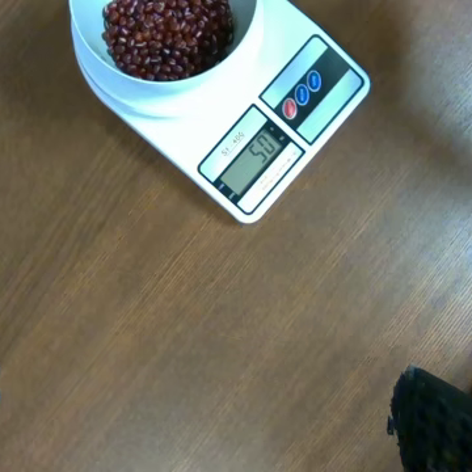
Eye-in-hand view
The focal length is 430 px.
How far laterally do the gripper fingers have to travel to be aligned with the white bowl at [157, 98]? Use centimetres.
3.2 cm left
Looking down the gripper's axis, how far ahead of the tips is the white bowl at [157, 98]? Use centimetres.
25.1 cm
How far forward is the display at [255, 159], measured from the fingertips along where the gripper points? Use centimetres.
25.1 cm
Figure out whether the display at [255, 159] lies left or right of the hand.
Right
